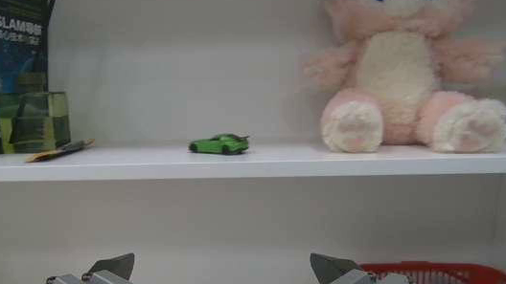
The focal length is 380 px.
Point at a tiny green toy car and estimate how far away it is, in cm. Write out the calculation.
Pixel: (226, 144)
Opposite edges: (190, 144), (248, 144)
Size in pixels = 248 - 190 = 58 px
True size ~ 7.7 cm
Distance = focal length * true size / size in pixels = 380 * 7.7 / 58 = 50.4 cm
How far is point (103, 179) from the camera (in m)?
0.44
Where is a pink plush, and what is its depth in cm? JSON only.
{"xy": [397, 11], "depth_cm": 48.6}
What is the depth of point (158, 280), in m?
0.72
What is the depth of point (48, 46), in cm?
65.1
